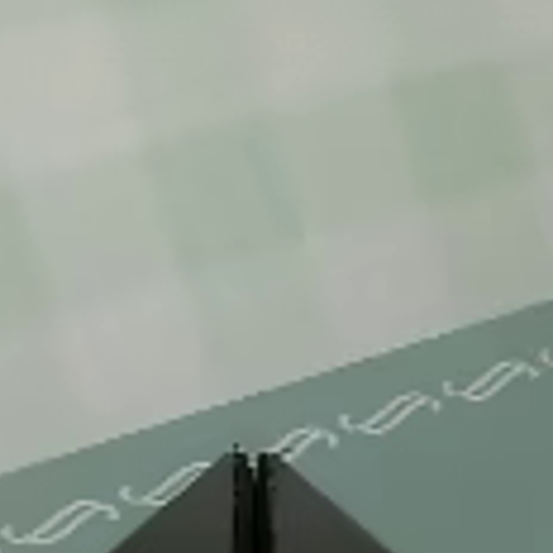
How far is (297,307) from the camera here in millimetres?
344

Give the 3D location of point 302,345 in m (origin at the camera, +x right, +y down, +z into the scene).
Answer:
(0.008, 0.021, 0.344)

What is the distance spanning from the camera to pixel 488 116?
0.363 m

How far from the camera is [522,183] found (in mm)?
365

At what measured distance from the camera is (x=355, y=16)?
353 millimetres

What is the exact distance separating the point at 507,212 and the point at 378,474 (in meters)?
0.092

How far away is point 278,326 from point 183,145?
0.060 meters

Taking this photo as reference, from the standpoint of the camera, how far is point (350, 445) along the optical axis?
0.347 metres

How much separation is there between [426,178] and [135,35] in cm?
9.8

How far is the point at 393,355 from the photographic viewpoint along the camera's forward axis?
352 millimetres

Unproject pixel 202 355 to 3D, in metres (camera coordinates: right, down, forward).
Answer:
(-0.022, 0.023, 0.336)

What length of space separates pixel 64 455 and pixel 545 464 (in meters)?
0.152

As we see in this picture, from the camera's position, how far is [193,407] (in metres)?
0.335

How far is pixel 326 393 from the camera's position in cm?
34.6

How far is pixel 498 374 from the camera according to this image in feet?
1.183

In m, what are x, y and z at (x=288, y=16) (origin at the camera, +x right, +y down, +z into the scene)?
(0.004, -0.078, 0.347)

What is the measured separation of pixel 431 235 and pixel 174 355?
0.290 feet

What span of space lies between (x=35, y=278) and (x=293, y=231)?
0.077 m
